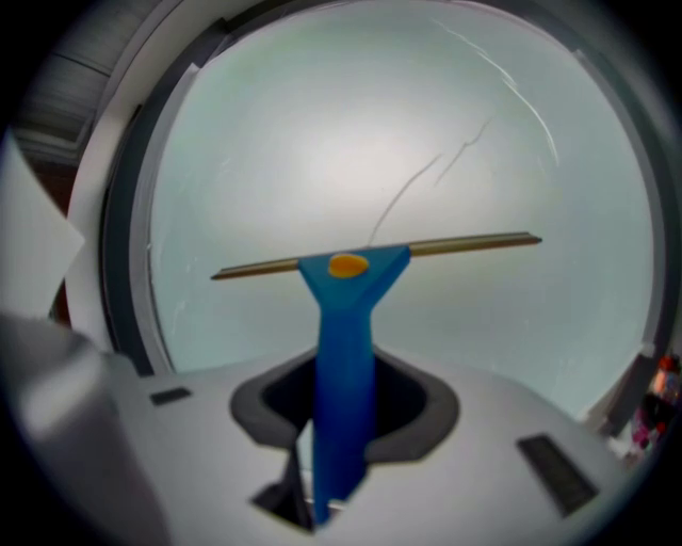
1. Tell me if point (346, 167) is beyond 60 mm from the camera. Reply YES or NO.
YES
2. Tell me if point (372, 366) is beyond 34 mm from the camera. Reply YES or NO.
YES
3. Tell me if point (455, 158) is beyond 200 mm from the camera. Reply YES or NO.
NO
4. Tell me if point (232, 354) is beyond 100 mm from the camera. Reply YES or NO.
YES
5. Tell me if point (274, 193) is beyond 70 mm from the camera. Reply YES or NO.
YES
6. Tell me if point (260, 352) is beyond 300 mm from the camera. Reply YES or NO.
NO
